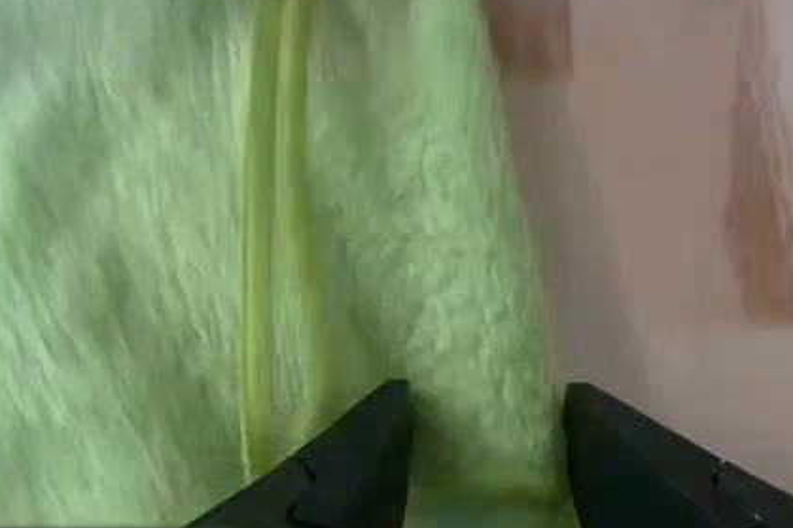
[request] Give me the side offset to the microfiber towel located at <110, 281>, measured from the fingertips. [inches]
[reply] Something like 2.9in to the left.
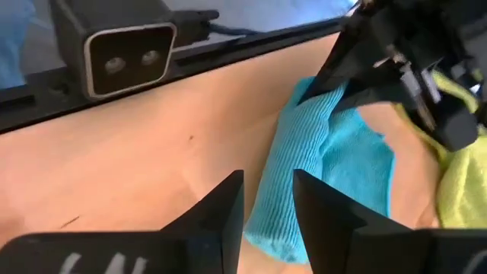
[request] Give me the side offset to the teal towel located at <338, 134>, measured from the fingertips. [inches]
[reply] Something like 2.6in to the right.
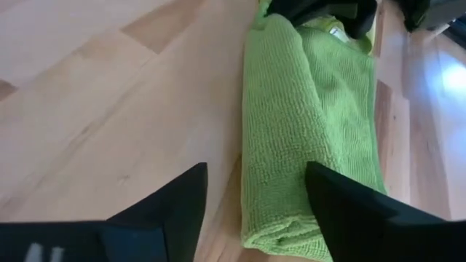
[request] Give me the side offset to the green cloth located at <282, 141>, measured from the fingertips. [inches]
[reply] Something like 0.6in to the right.
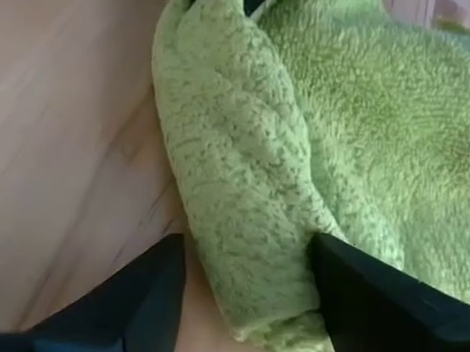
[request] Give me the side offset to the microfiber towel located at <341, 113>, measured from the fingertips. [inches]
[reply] Something like 1.4in to the right.
